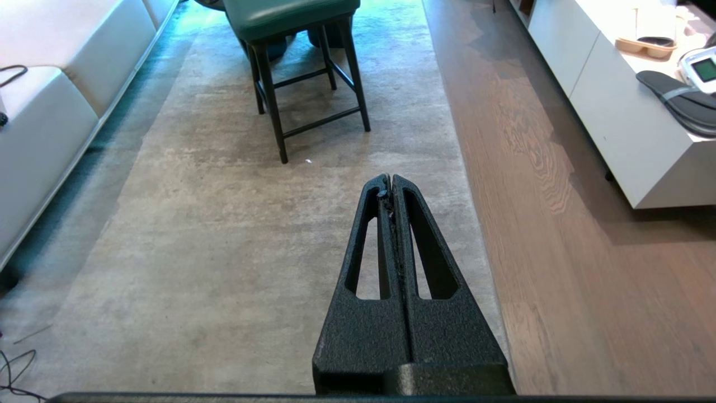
Seen from the camera, the spot at pixel [413, 127] lies at a depth of 1.6 metres.
The actual distance between the spot at pixel [333, 173] and the spot at pixel [140, 84] is close to 1.3 metres.
Measured from the camera, the spot at pixel [140, 84] sits behind the spot at pixel [333, 173] by 0.5 metres.
The picture puts the spot at pixel [203, 231] at a depth of 1.4 metres.
The camera is separated from the spot at pixel [113, 100] by 1.7 metres.
The depth of the spot at pixel [592, 66] is 1.3 metres.
The Euclidean distance from the spot at pixel [413, 127] to the spot at pixel [592, 66] measures 0.7 metres.
Measured from the camera, the spot at pixel [603, 206] is 1.3 metres away.
